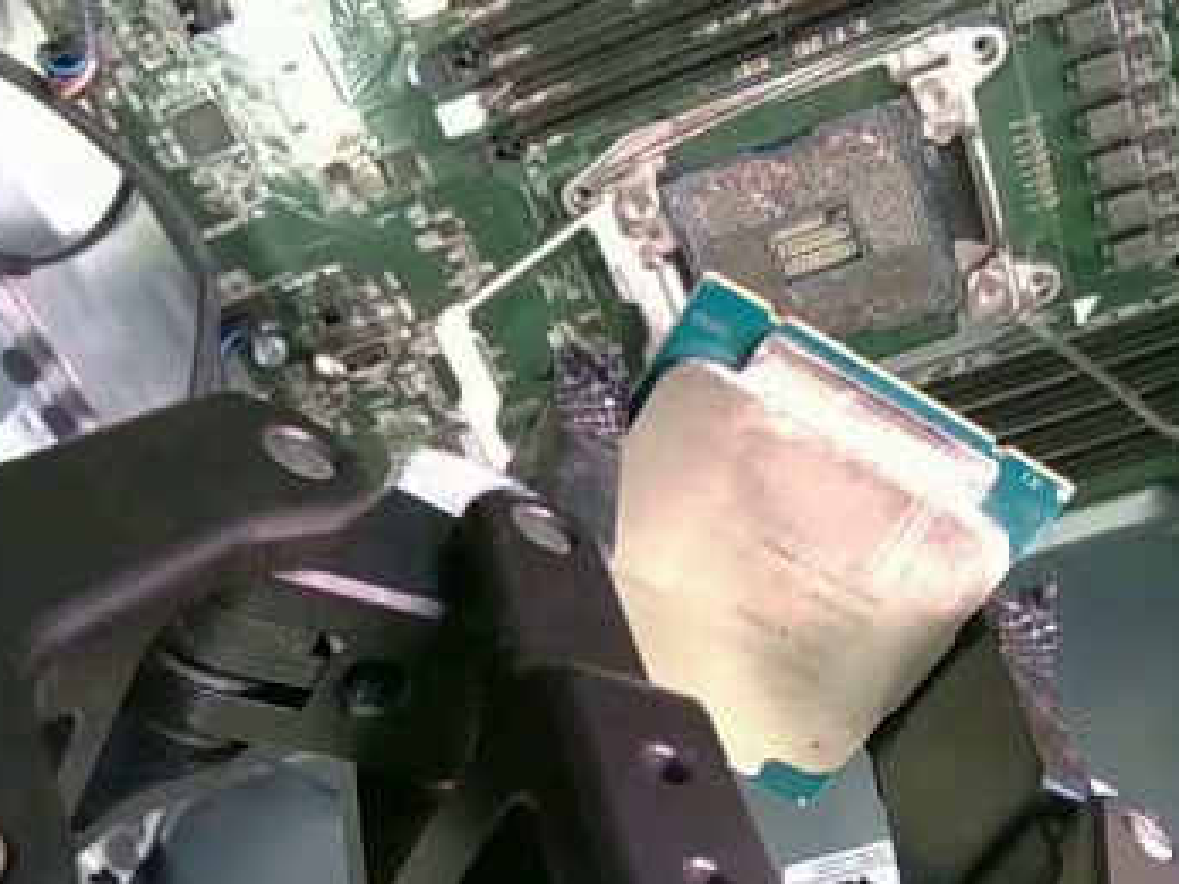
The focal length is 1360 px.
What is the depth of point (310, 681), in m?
0.106
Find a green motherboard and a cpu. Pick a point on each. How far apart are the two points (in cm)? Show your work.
Green motherboard: pixel (327, 175), depth ≈ 30.8 cm
Cpu: pixel (827, 579), depth ≈ 13.6 cm
Offset in the image plane ≈ 13.9 cm
Depth offset = 30.8 - 13.6 = 17.2 cm
Total distance = √(offset in the image plane² + depth offset²) = √(13.9² + 17.2²) = 22.1 cm
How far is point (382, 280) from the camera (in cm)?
32.2
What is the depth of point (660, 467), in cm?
13.5
